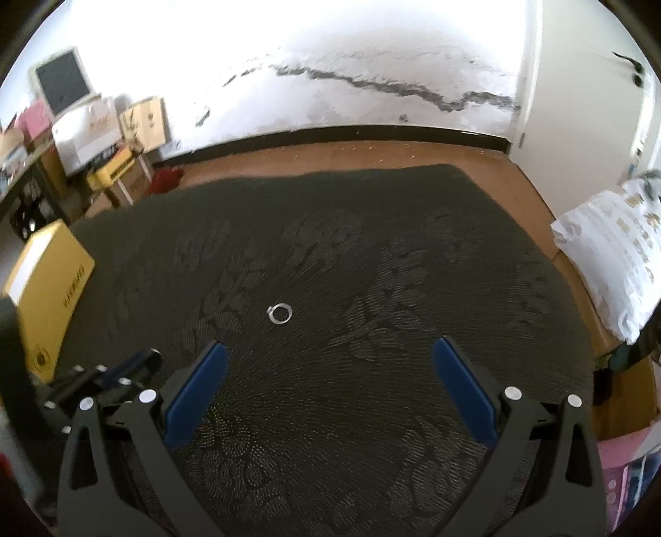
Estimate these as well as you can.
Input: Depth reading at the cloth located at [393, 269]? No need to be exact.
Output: about 10 in
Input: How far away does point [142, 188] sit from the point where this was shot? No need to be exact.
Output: about 48 in
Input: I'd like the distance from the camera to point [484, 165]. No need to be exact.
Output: about 47 in
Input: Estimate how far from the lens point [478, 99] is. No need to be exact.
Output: about 43 in
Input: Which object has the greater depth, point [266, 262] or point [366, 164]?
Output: point [366, 164]
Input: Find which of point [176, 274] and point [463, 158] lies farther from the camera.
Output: point [463, 158]
